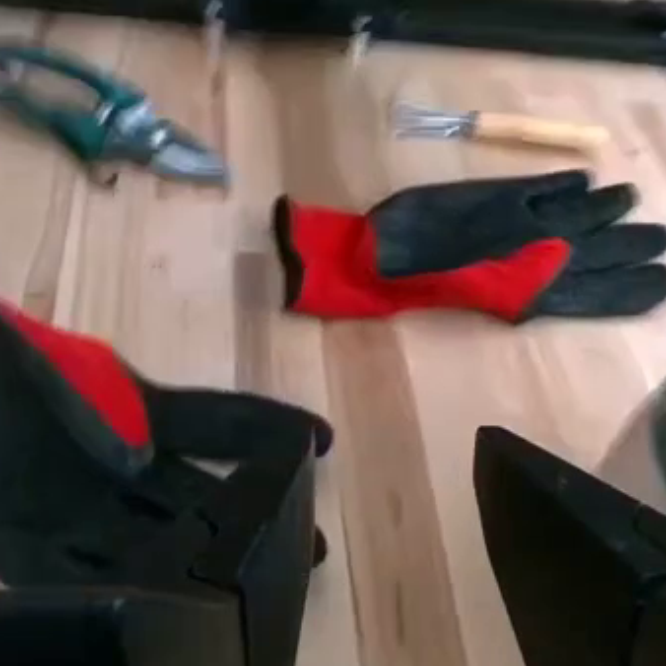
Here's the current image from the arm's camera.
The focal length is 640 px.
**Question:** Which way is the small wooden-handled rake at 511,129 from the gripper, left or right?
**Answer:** Right.

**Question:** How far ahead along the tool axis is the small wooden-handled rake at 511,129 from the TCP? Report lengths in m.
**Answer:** Roughly 0.379 m ahead of the tips.

